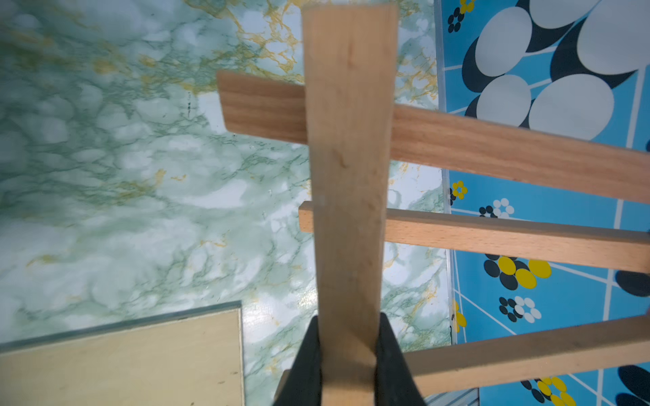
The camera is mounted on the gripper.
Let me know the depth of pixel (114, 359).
About 0.229 meters
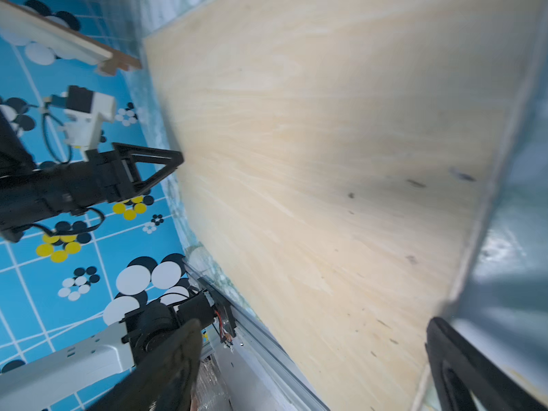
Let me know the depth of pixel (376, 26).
About 0.082 meters
